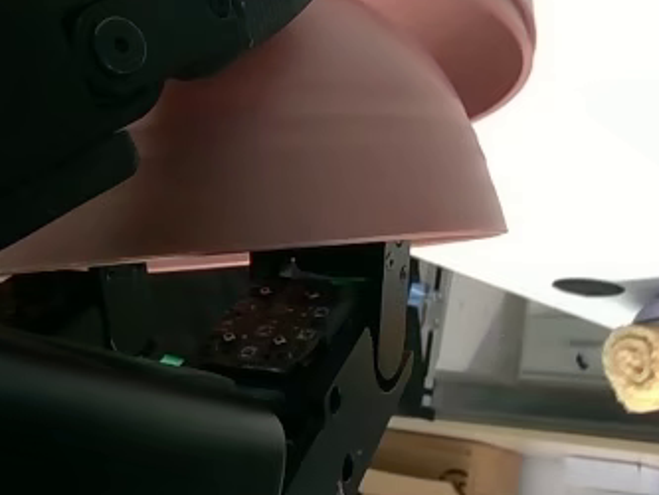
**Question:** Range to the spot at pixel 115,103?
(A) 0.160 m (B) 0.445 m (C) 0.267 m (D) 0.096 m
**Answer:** D

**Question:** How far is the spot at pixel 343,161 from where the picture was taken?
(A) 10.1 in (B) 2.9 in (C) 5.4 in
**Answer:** C

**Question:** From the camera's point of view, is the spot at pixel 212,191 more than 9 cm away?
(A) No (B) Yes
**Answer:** B

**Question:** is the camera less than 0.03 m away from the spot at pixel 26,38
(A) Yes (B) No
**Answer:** B

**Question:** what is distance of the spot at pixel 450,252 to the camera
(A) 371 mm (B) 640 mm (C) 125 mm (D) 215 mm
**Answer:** B

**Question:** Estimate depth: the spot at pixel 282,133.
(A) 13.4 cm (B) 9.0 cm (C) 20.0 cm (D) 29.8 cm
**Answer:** A

